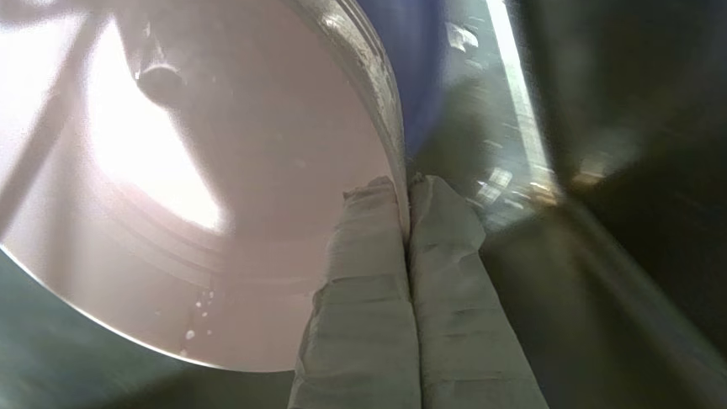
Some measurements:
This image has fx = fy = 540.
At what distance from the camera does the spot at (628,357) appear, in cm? Close to 28.0 centimeters.
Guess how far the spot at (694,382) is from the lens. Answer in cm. I'd say 25.0 centimeters.
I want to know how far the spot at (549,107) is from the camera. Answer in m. Around 0.318 meters.
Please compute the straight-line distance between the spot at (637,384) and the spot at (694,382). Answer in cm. Estimated: 2.8 centimeters.
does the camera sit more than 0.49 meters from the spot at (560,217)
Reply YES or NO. NO
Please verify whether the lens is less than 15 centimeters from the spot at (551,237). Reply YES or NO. NO
